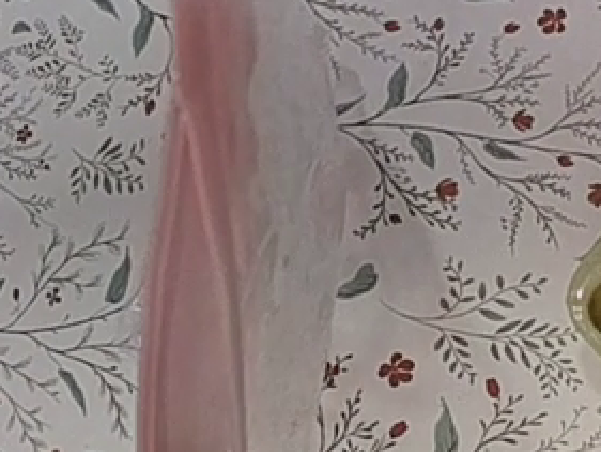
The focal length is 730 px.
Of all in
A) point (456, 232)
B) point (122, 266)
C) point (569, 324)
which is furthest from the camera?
point (122, 266)

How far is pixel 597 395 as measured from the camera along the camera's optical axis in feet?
1.03

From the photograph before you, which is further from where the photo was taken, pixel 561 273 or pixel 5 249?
pixel 5 249

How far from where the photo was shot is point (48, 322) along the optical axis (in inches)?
17.22

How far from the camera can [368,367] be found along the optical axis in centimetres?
35.8

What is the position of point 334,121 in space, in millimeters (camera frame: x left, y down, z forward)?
(-19, -58, 403)

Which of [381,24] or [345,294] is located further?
[381,24]

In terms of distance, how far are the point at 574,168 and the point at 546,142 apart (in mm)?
20

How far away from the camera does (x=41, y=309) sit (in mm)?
443

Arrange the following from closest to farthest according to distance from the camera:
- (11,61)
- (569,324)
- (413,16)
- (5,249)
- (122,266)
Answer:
(569,324)
(413,16)
(122,266)
(5,249)
(11,61)

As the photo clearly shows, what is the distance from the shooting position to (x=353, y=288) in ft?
1.22

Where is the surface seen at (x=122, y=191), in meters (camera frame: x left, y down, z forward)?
(0.110, -0.020, 0.444)

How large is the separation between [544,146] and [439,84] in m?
0.07

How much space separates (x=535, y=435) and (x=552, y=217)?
0.10 m

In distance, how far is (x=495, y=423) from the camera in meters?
0.33

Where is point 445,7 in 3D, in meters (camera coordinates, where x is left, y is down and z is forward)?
(-0.084, -0.122, 0.396)

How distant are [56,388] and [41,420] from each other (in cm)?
2.3

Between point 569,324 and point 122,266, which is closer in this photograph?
point 569,324

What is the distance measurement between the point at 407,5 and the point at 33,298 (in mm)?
295

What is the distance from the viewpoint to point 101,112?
0.47 meters

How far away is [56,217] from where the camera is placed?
1.504 ft

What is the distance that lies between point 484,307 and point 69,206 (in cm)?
26.7

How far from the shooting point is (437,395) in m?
0.34
